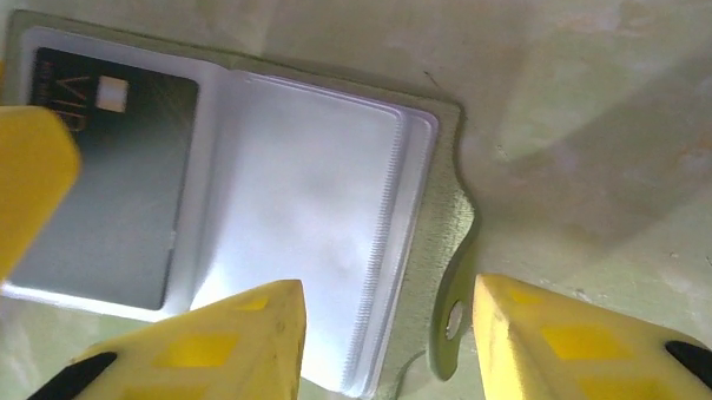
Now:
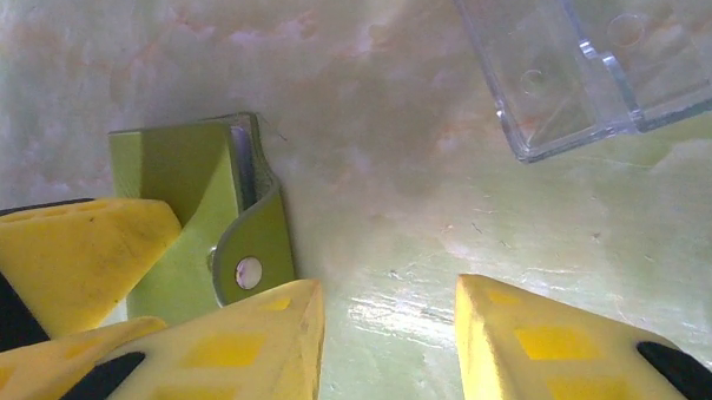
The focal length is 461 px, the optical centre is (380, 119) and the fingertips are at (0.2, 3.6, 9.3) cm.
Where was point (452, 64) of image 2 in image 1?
out of view
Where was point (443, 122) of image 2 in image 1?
[699, 135]
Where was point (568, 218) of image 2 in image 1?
out of view
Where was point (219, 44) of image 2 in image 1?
out of view
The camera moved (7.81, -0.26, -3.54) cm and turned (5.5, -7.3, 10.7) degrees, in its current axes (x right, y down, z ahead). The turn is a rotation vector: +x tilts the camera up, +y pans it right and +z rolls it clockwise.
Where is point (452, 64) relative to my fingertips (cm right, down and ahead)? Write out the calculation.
In image 1: out of view, so can't triangulate
Depth by eye ≈ 14.0 cm
Right of the camera = (x − centre x) × depth ÷ focal length = (452 − 380) × 14.0 ÷ 461 = 2.2 cm
Down from the camera = (y − centre y) × depth ÷ focal length = (64 − 119) × 14.0 ÷ 461 = -1.7 cm
Offset = (right, down, depth) − fingertips = (2.2, -1.7, 14.0) − (0.2, 3.6, 9.3) = (2.0, -5.3, 4.7) cm
Between the fingers? no
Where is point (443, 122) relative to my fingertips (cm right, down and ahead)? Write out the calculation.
In image 1: (699, 135)
Lens distortion: small
With the camera's turn undone = (699, 135) rotated by (-5.5, 7.3, -10.7) degrees = (797, 111)
Shift in x = 797 − 443 = 354 px
Pixels from centre = 797 − 380 = 417 px
Depth = (focal length × move right − pixels from centre × move ahead) ÷ shift = (461 × 7.81 − 417 × (-3.54)) ÷ 354 = (3600.41 − (-1476.18)) ÷ 354 = 5076.59 ÷ 354 = 14.3 cm
Right of the camera = (x − centre x) × depth ÷ focal length = (443 − 380) × 14.3 ÷ 461 = 2.0 cm
Down from the camera = (y − centre y) × depth ÷ focal length = (122 − 119) × 14.3 ÷ 461 = 0.1 cm
Offset = (right, down, depth) − fingertips = (2.0, 0.1, 14.3) − (0.2, 3.6, 9.3) = (1.8, -3.5, 5.0) cm
Between the fingers? no
